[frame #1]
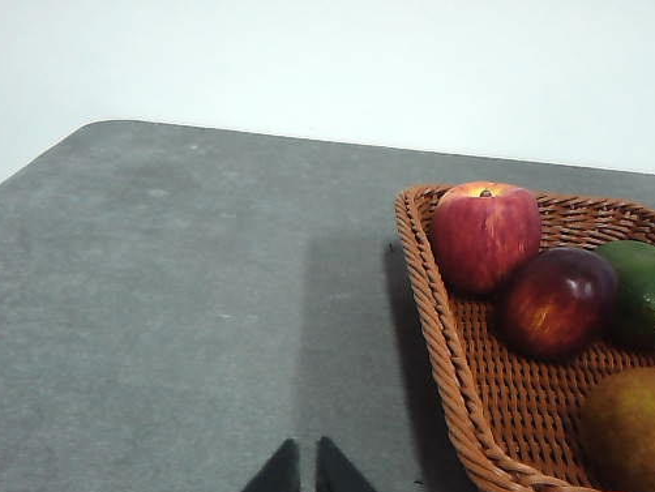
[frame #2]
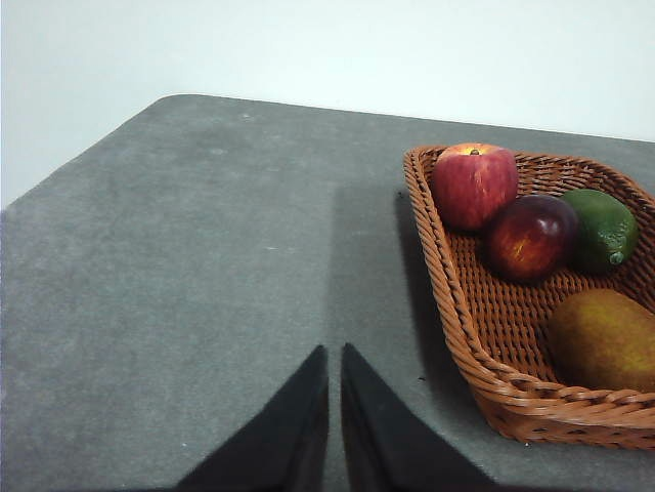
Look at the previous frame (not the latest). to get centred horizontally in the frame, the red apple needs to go left.
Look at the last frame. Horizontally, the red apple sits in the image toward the right.
